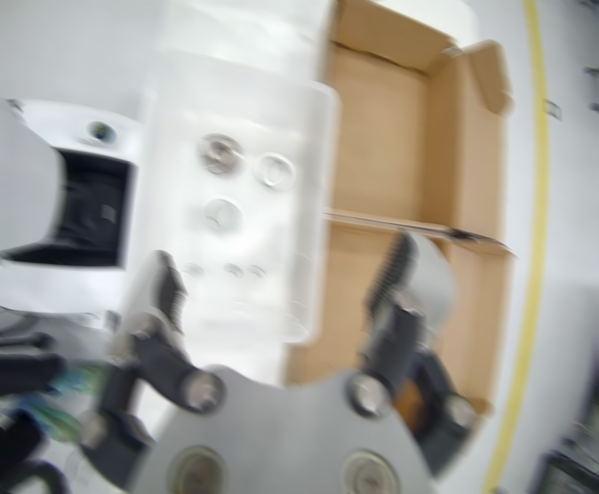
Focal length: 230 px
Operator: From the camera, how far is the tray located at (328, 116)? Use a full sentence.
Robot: Seen from the camera, the tray located at (328, 116) lies at a depth of 26.5 cm.
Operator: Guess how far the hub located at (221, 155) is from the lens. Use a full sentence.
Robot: Measured from the camera, the hub located at (221, 155) is 31.0 cm away.
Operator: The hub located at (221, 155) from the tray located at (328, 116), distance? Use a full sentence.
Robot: The real-world distance between the hub located at (221, 155) and the tray located at (328, 116) is approximately 15.0 cm.
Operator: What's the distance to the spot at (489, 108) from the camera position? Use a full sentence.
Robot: The range from the camera to the spot at (489, 108) is 47.1 cm.
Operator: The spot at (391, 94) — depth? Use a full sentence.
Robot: Seen from the camera, the spot at (391, 94) lies at a depth of 38.1 cm.
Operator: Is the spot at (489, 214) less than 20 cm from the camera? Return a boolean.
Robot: false
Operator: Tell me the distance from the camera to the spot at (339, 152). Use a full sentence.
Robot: The spot at (339, 152) sits 35.9 cm from the camera.
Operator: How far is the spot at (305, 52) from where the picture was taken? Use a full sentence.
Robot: From where the picture was taken, the spot at (305, 52) is about 34.4 cm away.
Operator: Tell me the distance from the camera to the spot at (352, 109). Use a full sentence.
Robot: The spot at (352, 109) lies at roughly 36.4 cm from the camera.
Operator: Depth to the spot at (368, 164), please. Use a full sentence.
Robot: The spot at (368, 164) appears at a camera distance of 37.1 cm.
